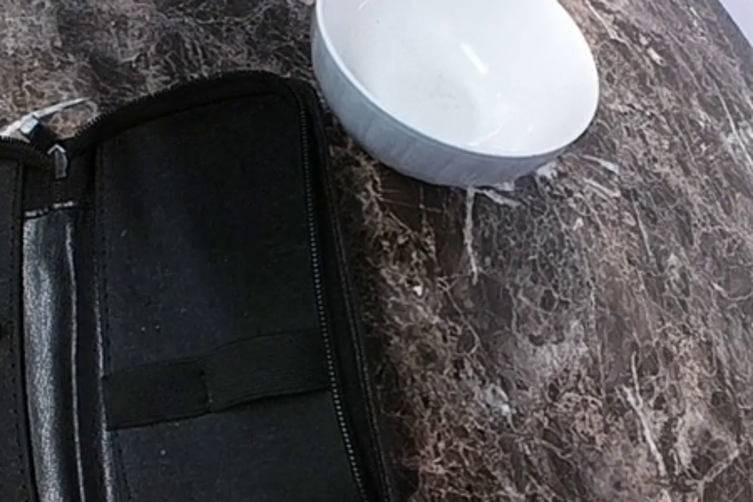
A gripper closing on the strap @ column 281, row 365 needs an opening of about 17 mm.
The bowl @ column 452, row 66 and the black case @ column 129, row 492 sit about 223 mm from each other.
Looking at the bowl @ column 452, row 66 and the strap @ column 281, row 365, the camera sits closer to the strap.
